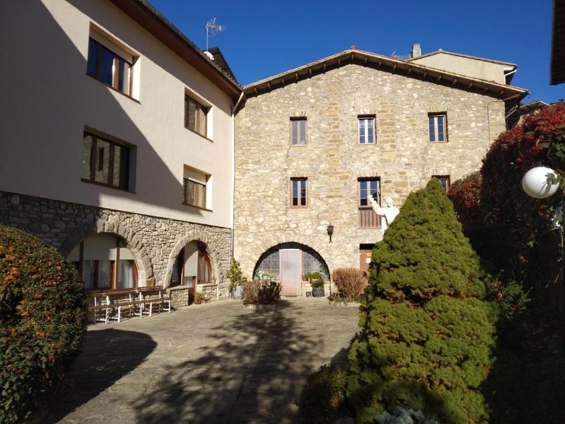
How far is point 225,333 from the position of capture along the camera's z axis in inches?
303

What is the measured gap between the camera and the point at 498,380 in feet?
10.0

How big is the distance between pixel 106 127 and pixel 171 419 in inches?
303

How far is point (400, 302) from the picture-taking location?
326 centimetres

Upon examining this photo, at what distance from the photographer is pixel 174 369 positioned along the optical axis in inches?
207

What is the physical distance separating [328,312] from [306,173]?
20.2 feet

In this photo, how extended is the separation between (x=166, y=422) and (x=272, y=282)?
9.74m

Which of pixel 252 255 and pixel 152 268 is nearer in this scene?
pixel 152 268

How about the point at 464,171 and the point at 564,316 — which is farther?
the point at 464,171

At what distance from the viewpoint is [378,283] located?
11.0 ft

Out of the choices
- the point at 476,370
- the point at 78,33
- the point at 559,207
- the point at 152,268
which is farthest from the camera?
the point at 152,268

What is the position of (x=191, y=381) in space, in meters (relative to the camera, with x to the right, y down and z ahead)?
(-1.09, 2.04, 4.81)

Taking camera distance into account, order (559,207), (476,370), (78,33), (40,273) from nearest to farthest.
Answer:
(476,370) → (40,273) → (559,207) → (78,33)

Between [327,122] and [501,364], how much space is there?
12850 mm

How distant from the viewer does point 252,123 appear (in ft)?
51.1

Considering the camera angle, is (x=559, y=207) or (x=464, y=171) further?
(x=464, y=171)

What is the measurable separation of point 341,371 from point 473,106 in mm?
13560

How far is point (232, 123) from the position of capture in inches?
616

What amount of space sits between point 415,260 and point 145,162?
9.09 meters

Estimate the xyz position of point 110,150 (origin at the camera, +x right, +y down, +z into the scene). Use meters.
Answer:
(-4.27, -1.53, 9.92)

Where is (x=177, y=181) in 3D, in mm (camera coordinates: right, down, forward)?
(-3168, -906, 12039)

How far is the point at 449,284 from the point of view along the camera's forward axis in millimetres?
3092

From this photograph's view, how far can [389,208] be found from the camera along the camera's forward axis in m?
7.86
